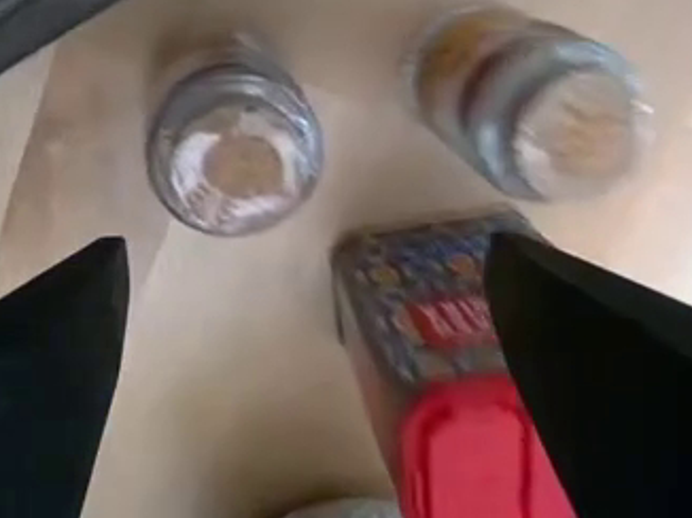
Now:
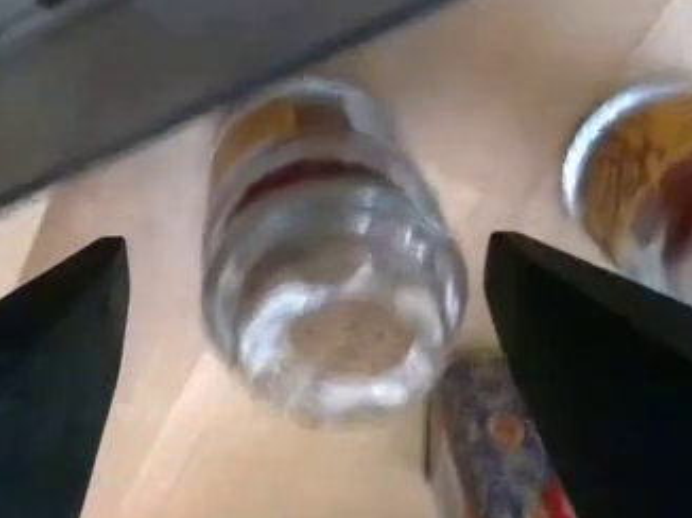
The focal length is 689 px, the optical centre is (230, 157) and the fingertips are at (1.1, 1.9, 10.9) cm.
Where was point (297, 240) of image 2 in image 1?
[204, 107]
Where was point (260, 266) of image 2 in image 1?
[181, 125]
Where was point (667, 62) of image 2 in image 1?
out of view
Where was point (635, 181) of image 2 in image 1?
[443, 73]
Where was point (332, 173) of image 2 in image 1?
[224, 68]
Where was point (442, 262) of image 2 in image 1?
[303, 119]
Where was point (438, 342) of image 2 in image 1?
[303, 169]
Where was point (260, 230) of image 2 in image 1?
[180, 106]
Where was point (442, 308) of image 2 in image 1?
[304, 146]
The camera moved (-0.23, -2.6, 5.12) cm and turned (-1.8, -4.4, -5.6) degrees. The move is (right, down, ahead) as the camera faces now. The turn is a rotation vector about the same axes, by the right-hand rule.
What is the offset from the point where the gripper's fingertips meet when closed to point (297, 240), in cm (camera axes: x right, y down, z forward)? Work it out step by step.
Same point in image 1: (204, 107)
Lens distortion: small
Corrected for the turn = (204, 107) rotated by (1.8, 4.4, 5.6) degrees = (263, 85)
Parallax in y = 85 − 240 = -155 px
Pixels from centre = 85 − 157 = -72 px
Depth = (focal length × move down − pixels from centre × move ahead) / parallax = (689 × (-2.6) − (-72) × 5.12) / (-155) = (-1791.4 − (-368.64)) / (-155) = -1422.76 / (-155) = 9.2 cm
Right of the camera = (x − centre x) × depth / focal length = (297 − 230) × 9.2 / 689 = 0.9 cm
Down from the camera = (y − centre y) × depth / focal length = (240 − 157) × 9.2 / 689 = 1.1 cm
From the fingertips = (right, down, depth) − fingertips = (0.9, 1.1, 9.2) − (1.1, 1.9, 10.9) = (-0.2, -0.8, -1.7) cm
If I closed now, would that point be between the fingertips? maybe
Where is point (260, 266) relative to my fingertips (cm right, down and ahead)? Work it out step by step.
Same point in image 1: (181, 125)
Lens distortion: small
Corrected for the turn = (181, 125) rotated by (1.8, 4.4, 5.6) degrees = (238, 101)
Parallax in y = 101 − 266 = -165 px
Pixels from centre = 101 − 157 = -56 px
Depth = (focal length × move down − pixels from centre × move ahead) / parallax = (689 × (-2.6) − (-56) × 5.12) / (-165) = (-1791.4 − (-286.72)) / (-165) = -1504.68 / (-165) = 9.1 cm
Right of the camera = (x − centre x) × depth / focal length = (260 − 230) × 9.1 / 689 = 0.4 cm
Down from the camera = (y − centre y) × depth / focal length = (266 − 157) × 9.1 / 689 = 1.4 cm
From the fingertips = (right, down, depth) − fingertips = (0.4, 1.4, 9.1) − (1.1, 1.9, 10.9) = (-0.7, -0.5, -1.8) cm
If I closed now, would that point be between the fingertips? maybe
